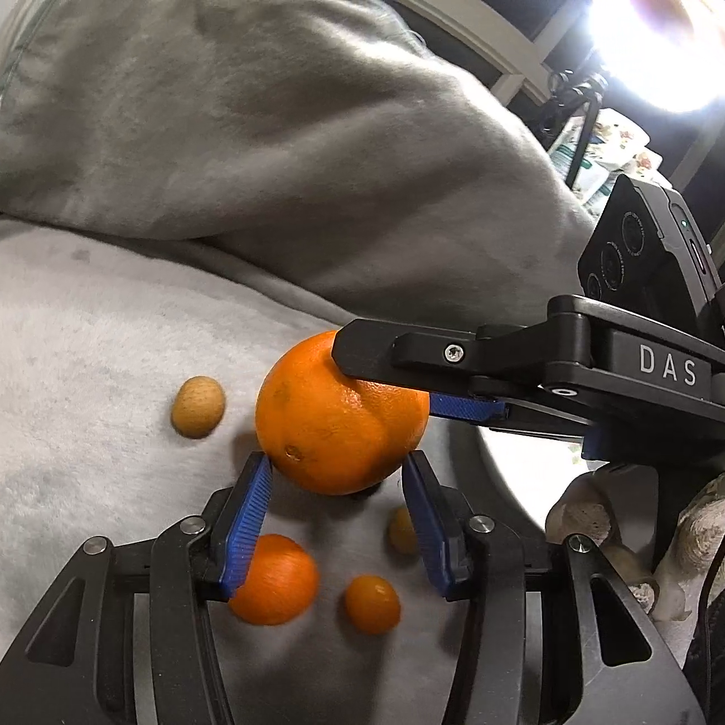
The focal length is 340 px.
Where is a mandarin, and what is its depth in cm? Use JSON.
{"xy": [274, 580], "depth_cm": 9.8}
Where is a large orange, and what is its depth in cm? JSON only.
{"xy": [338, 412], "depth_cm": 10.7}
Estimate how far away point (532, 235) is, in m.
0.213
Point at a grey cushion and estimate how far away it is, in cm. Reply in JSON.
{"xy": [232, 139], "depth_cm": 15.6}
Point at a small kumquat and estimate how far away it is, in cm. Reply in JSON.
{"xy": [372, 604], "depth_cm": 11.9}
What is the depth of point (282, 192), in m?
0.179
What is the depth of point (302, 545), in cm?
14.1
